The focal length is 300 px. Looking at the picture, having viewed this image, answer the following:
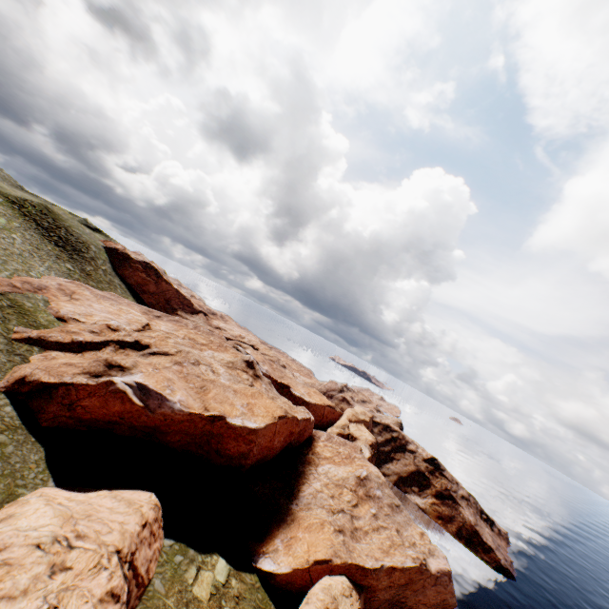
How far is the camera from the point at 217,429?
3266cm

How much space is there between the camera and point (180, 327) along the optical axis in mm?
57562

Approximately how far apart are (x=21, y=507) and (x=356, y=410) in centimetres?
6320

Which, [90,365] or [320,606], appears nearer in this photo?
[320,606]

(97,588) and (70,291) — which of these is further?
(70,291)

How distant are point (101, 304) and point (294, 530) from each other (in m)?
39.5

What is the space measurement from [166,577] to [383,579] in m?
21.0

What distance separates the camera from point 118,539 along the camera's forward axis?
61.4ft

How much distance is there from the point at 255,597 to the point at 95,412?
816 inches

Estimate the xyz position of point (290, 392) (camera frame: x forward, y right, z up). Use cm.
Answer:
(6456, -293, -1866)

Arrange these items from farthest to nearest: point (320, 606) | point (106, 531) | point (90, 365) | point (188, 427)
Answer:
point (188, 427), point (90, 365), point (320, 606), point (106, 531)

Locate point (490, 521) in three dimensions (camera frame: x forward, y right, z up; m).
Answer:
(69.12, 42.23, -49.36)

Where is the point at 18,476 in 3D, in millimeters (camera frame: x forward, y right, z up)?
(20234, -19001, -11413)

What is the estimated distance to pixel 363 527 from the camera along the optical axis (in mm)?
36656

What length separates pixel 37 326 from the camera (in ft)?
105

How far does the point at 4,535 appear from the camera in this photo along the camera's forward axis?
15469 mm

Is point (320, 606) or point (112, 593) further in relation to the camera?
point (320, 606)

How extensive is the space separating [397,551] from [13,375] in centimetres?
4117

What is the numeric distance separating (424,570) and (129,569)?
2936 cm

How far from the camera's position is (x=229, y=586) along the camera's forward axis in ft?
81.6

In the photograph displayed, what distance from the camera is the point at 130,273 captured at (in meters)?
66.4

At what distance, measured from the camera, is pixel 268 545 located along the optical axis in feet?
100

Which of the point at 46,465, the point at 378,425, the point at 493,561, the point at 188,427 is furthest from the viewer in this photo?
the point at 378,425
